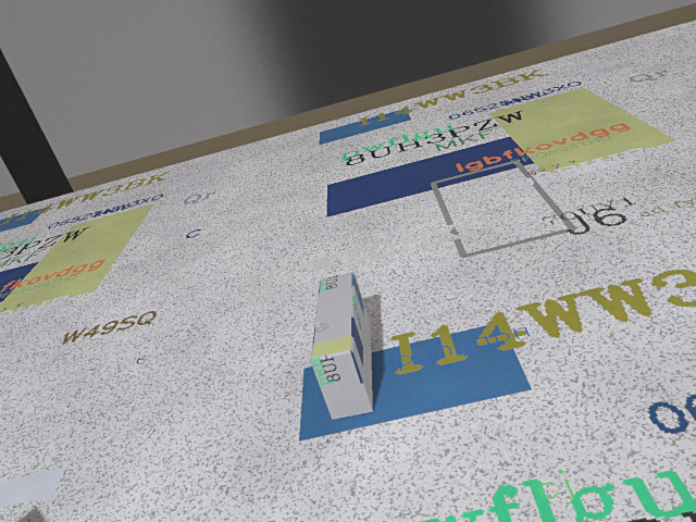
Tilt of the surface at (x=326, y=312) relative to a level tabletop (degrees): 0 degrees
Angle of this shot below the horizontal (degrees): 27 degrees
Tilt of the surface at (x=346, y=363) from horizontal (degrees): 90 degrees
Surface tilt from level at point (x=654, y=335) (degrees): 0 degrees
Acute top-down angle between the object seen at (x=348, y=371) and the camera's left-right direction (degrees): 89 degrees
